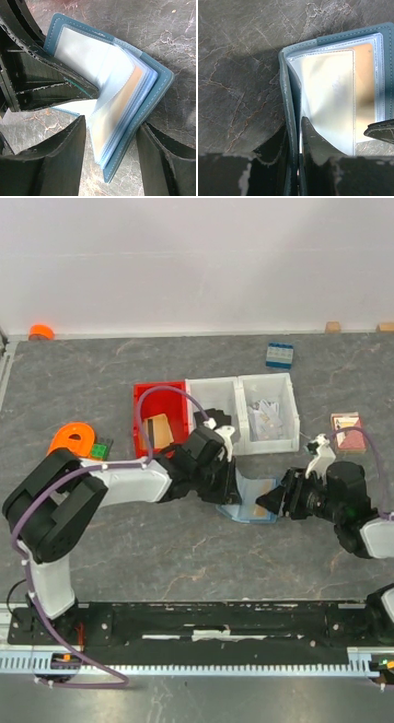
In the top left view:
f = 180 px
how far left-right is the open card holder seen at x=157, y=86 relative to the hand right by 3.2 centimetres
